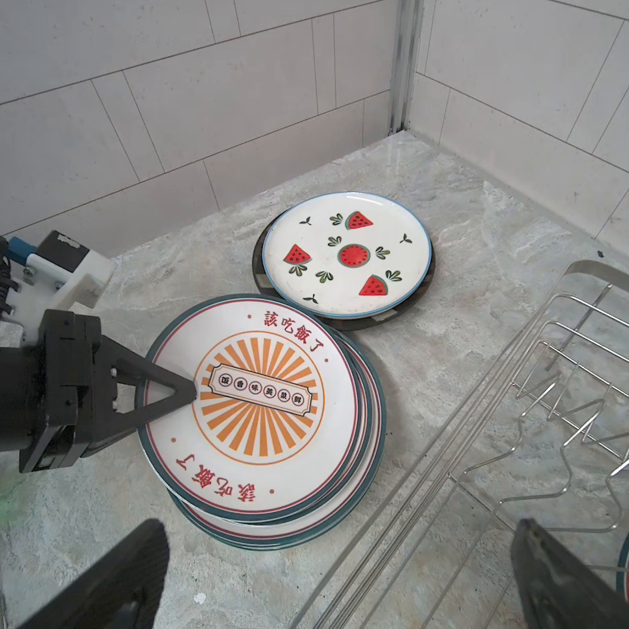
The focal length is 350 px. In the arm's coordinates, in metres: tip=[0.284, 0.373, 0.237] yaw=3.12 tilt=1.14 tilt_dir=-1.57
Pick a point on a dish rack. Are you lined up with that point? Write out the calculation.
Dish rack: pixel (597, 411)
Where the gripper would land, going straight down: (336, 605)
Error right in the image ~ 0.250 m
Error up in the image ~ 0.137 m
Image right, in the arm's axes = (cos(yaw), sin(yaw)) = (cos(3.12), sin(3.12)) = (-1.000, 0.022)
Image up, in the arm's axes = (-sin(yaw), cos(yaw)) = (-0.022, -1.000)
Move = error right * image right + error up * image up = 0.250 * (-1.000, 0.022) + 0.137 * (-0.022, -1.000) = (-0.253, -0.132) m
New position = tip + move = (0.284, 0.373) + (-0.253, -0.132) = (0.031, 0.241) m
Length of the move = sqrt((-0.253)**2 + (-0.132)**2) = 0.285 m
Lined up (within 0.02 m)? 0.285 >= 0.02, so no
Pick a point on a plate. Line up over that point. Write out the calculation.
Plate: pixel (346, 252)
Where the gripper would land, going straight down: (336, 605)
Error right in the image ~ 0.018 m
Error up in the image ~ 0.338 m
Image right, in the arm's axes = (cos(yaw), sin(yaw)) = (cos(3.12), sin(3.12)) = (-1.000, 0.022)
Image up, in the arm's axes = (-sin(yaw), cos(yaw)) = (-0.022, -1.000)
Move = error right * image right + error up * image up = 0.018 * (-1.000, 0.022) + 0.338 * (-0.022, -1.000) = (-0.025, -0.338) m
New position = tip + move = (0.284, 0.373) + (-0.025, -0.338) = (0.259, 0.035) m
Length of the move = sqrt((-0.025)**2 + (-0.338)**2) = 0.339 m
Lined up before moving (within 0.02 m)? 0.339 >= 0.02, so no
